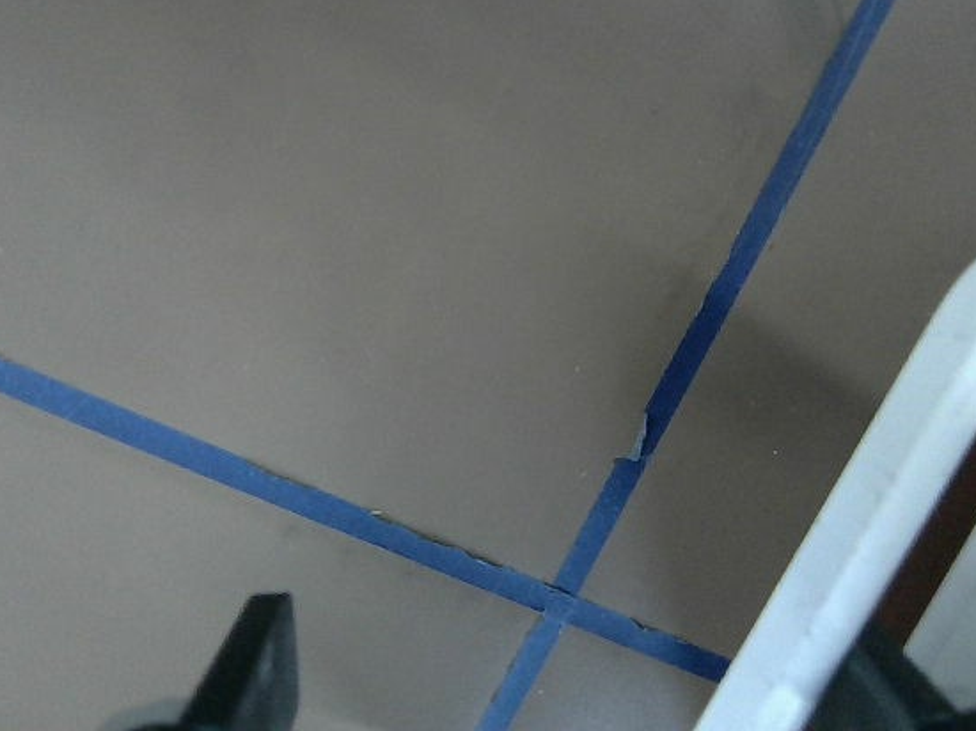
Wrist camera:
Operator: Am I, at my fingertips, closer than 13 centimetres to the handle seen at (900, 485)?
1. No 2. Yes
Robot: 2. Yes
